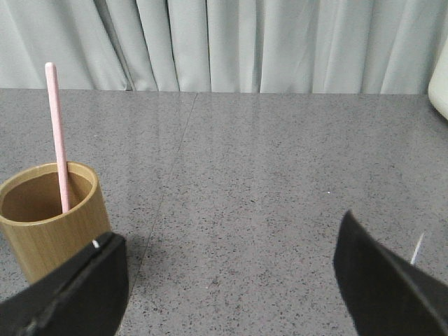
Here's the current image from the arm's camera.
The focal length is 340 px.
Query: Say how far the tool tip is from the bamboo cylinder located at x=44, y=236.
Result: Looks like 20.2cm.
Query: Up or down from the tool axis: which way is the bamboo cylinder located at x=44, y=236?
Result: Shift down.
